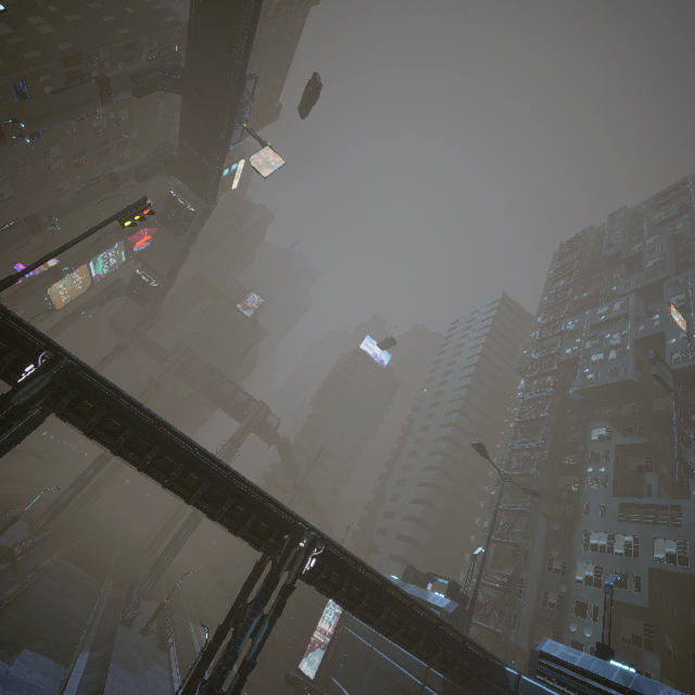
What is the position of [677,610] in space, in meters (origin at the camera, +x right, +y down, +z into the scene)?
(26.81, 21.42, 28.27)

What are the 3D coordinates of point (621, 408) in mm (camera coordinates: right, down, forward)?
(31143, 6969, 39469)

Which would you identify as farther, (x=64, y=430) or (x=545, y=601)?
(x=64, y=430)

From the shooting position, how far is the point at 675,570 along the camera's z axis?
2683 centimetres

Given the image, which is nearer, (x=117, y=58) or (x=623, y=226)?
(x=117, y=58)

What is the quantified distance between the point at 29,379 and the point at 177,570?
74519 millimetres

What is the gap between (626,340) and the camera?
41406 mm

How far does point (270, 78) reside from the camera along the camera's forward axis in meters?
62.8

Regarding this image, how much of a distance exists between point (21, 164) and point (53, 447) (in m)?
57.9

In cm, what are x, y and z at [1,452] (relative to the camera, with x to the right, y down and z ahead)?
(-1501, 455, 1508)

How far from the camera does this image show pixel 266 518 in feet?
54.0

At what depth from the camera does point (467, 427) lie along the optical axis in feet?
211

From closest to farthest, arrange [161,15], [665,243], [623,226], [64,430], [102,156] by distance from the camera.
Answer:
[161,15] → [102,156] → [665,243] → [623,226] → [64,430]

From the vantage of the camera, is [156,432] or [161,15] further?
[161,15]

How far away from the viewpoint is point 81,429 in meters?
14.8

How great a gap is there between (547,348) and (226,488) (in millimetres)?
57107

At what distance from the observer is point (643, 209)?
61688 mm

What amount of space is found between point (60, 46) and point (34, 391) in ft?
110

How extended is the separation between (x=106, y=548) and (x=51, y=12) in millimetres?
69486

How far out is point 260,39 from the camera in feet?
167

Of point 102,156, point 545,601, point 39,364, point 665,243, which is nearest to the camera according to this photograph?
point 39,364

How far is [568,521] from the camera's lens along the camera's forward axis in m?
35.6

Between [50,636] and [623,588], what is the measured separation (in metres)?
44.2
